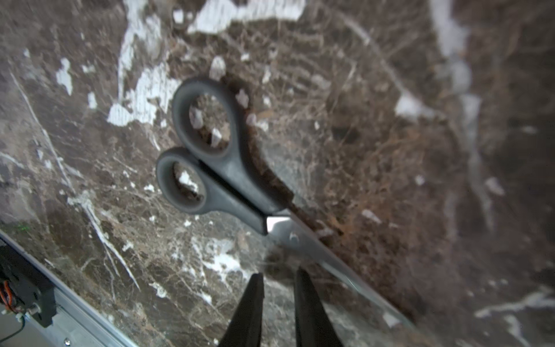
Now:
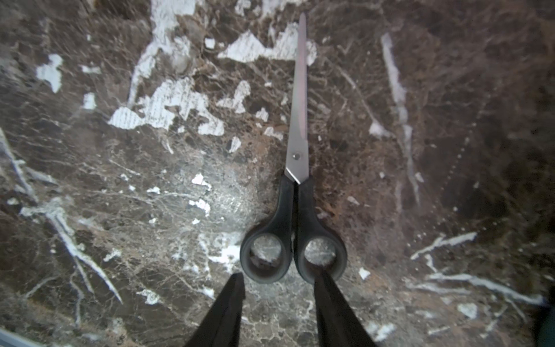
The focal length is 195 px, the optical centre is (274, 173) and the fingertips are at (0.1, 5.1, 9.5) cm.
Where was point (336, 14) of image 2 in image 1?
out of view
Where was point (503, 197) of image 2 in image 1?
out of view
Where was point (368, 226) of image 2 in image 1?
[397, 255]
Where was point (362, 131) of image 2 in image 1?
[383, 111]
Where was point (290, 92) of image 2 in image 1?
[273, 64]
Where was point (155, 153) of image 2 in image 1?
[145, 149]
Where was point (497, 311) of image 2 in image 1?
out of view
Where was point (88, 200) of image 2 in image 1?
[105, 195]
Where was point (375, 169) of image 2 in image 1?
[408, 171]
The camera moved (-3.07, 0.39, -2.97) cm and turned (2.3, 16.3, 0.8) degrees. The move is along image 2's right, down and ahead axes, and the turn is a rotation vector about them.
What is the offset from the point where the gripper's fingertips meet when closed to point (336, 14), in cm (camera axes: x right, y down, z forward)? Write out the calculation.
Match in image 1: out of view, so can't triangulate
Depth ≈ 9.4 cm
Right of the camera ≈ 3.0 cm
Down from the camera ≈ -7.2 cm
From the fingertips = (right, down, depth) − fingertips = (3.0, -7.2, 9.4) − (0.1, 5.1, 9.5) = (2.9, -12.3, -0.1) cm
Between the fingers? no
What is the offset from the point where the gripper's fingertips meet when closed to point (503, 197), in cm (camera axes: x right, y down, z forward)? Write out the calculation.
Match in image 1: out of view, so can't triangulate
Depth ≈ 10.9 cm
Right of the camera = (x − centre x) × depth / focal length = (503 − 274) × 10.9 / 195 = 12.8 cm
Down from the camera = (y − centre y) × depth / focal length = (197 − 173) × 10.9 / 195 = 1.3 cm
From the fingertips = (right, down, depth) − fingertips = (12.8, 1.3, 10.9) − (0.1, 5.1, 9.5) = (12.7, -3.8, 1.4) cm
Between the fingers? no
